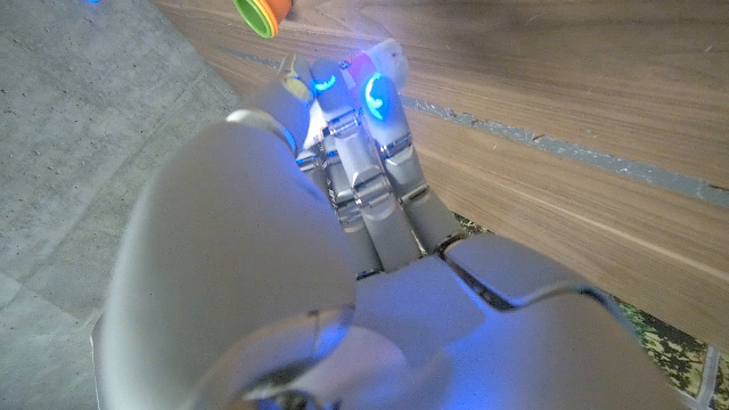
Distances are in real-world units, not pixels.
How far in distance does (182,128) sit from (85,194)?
37.3cm

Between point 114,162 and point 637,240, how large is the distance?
132.7 centimetres

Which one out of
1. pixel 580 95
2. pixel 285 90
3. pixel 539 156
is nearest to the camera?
pixel 285 90

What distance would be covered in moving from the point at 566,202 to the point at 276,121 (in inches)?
12.39

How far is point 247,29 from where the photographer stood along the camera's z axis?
1.447 ft

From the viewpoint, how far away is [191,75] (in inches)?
39.13

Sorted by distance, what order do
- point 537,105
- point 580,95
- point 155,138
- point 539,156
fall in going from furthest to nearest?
point 155,138, point 539,156, point 537,105, point 580,95

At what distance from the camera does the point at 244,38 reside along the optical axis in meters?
0.479

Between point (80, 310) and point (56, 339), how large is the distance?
0.116 m

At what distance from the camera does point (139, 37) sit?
33.68 inches

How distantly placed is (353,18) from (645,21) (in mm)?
218

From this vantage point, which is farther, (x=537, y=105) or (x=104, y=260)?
(x=104, y=260)

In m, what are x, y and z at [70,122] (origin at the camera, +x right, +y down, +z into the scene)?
(-0.899, -0.253, 0.796)

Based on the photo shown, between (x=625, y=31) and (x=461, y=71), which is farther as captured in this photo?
(x=461, y=71)

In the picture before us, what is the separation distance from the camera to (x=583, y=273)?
0.371 metres

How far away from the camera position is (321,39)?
324 millimetres

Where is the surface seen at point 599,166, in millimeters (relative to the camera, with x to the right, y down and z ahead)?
(203, -34, 214)

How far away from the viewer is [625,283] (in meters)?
0.325

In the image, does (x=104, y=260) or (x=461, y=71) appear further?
(x=104, y=260)

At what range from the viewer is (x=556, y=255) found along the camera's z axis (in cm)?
38.0

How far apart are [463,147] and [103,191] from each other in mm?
1198

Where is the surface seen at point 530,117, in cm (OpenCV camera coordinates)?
(14.8, -7.4, 22.0)

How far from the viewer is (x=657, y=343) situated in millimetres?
336
